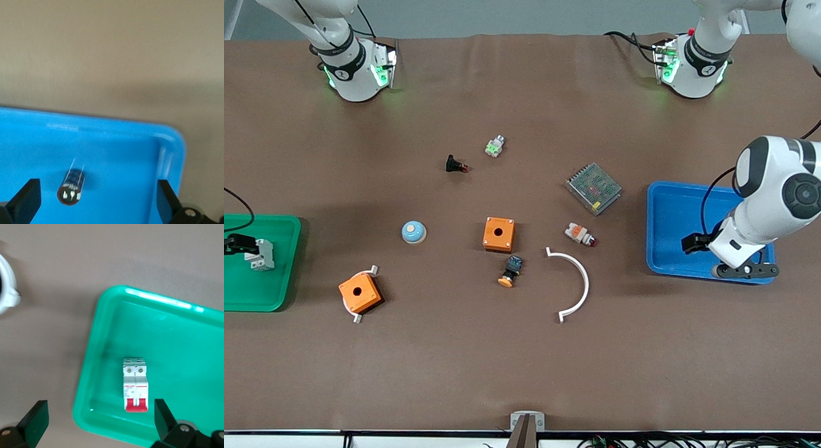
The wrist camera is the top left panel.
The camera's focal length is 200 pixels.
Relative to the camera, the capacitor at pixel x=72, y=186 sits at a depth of 0.246 m.
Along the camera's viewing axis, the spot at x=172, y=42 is 0.270 m out.
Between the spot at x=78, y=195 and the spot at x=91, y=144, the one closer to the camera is the spot at x=78, y=195.
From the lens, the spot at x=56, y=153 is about 0.289 m away.
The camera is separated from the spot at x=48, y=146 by 0.287 m.
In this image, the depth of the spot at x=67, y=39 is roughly 0.266 m.
